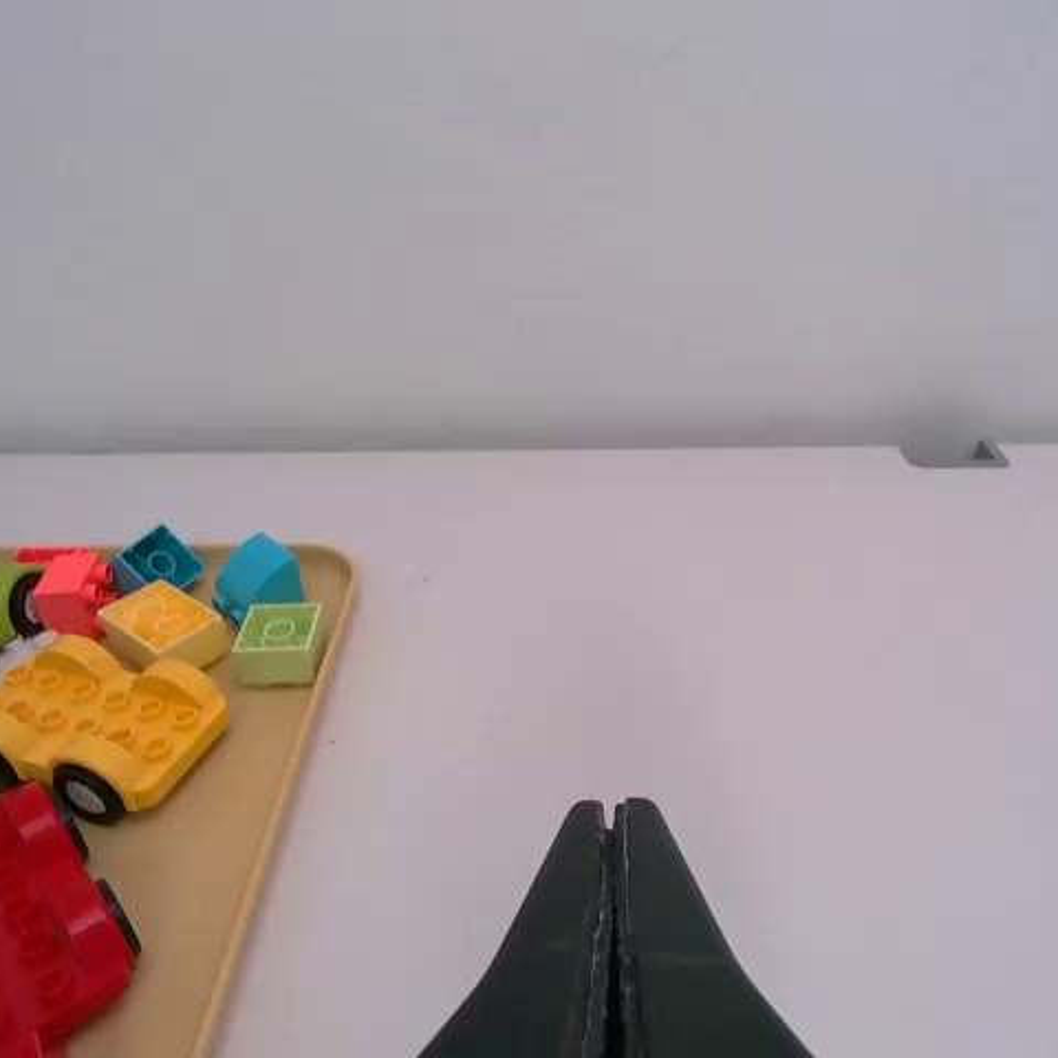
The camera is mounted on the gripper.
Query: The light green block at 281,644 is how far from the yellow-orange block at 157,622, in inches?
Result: That's roughly 2.3 inches.
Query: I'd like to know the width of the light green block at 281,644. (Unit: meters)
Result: Somewhere near 0.038 meters.
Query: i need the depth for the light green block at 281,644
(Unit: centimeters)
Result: 37.2 centimeters or so.
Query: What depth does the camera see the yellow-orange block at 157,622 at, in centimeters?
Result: The camera is 37.7 centimeters from the yellow-orange block at 157,622.
